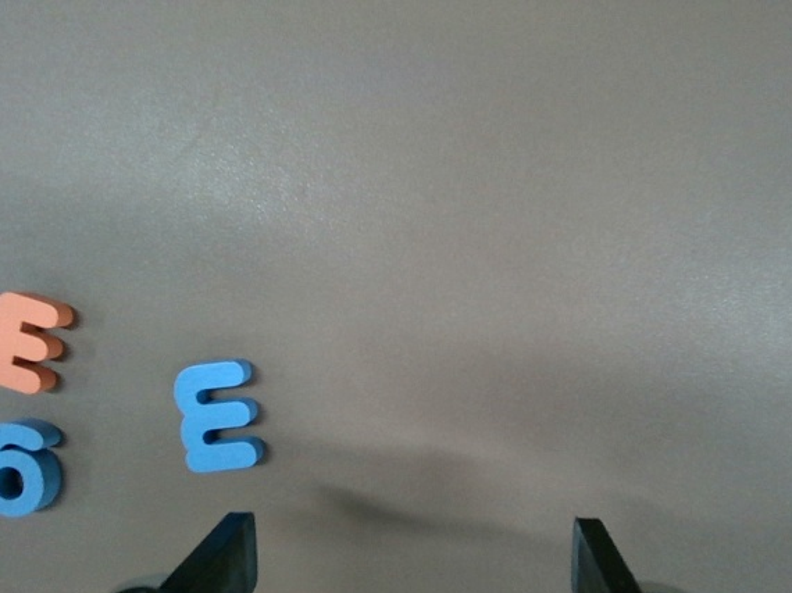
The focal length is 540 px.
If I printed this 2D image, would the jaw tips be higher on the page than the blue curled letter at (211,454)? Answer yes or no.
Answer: No.
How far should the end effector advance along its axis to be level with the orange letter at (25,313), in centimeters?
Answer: Close to 1.8 cm.
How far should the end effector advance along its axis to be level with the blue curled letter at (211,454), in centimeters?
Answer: Close to 1.8 cm.
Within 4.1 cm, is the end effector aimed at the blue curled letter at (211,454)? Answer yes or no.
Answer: No
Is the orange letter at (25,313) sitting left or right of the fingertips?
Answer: Left, judging by the image.
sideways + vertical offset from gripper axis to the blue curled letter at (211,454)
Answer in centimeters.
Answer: Go 7.0 cm left and 2.2 cm up.
